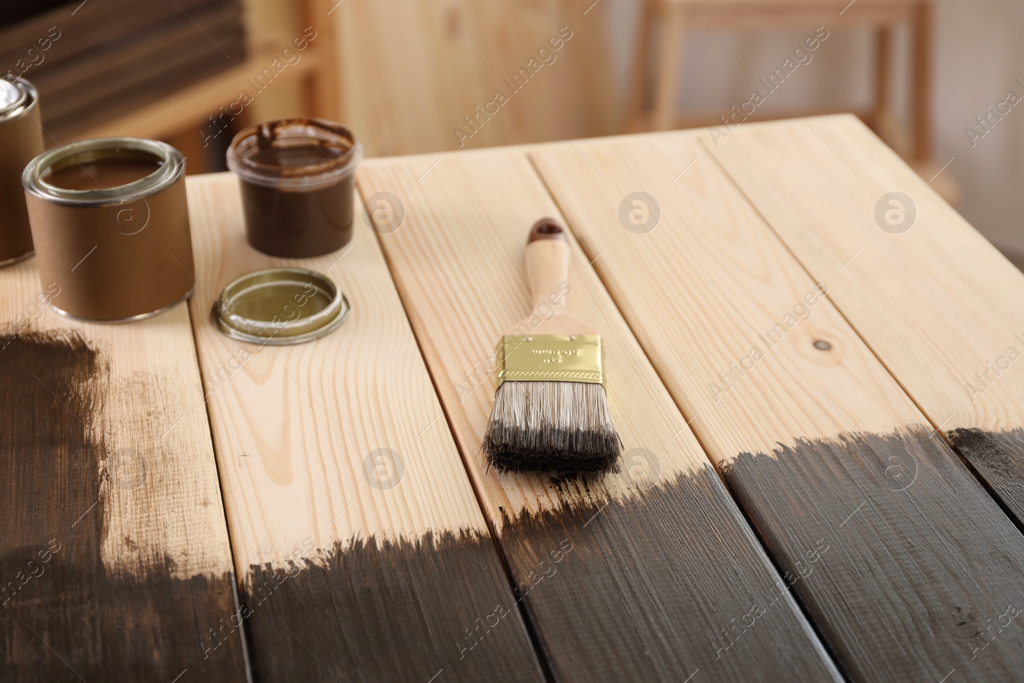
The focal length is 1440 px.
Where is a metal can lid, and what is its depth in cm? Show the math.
Location: (280, 306)
Endpoints: (210, 312), (347, 302)
Size in the image = √((347 - 210)² + (312 - 302)²) = 137 px
True size ≈ 7.9 cm
Distance from the camera = focal length × true size / size in the image = 1440 × 7.9 / 137 = 83.0 cm
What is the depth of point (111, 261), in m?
0.784
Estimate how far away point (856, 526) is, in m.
0.710
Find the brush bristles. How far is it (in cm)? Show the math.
Location: (552, 428)
Endpoints: (488, 424), (617, 434)
Size in the image = √((617 - 488)² + (434 - 424)²) = 129 px
True size ≈ 6.6 cm
Distance from the camera = focal length × true size / size in the image = 1440 × 6.6 / 129 = 73.7 cm
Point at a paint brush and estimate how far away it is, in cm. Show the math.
Location: (551, 378)
Endpoints: (545, 218), (553, 468)
Size in the image = √((553 - 545)² + (468 - 218)²) = 250 px
True size ≈ 12.9 cm
Distance from the camera = focal length × true size / size in the image = 1440 × 12.9 / 250 = 74.3 cm
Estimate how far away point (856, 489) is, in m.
0.730
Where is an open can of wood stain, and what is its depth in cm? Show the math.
Location: (112, 227)
Endpoints: (83, 141), (141, 317)
Size in the image = √((141 - 83)² + (317 - 141)²) = 185 px
True size ≈ 10.2 cm
Distance from the camera = focal length × true size / size in the image = 1440 × 10.2 / 185 = 79.4 cm
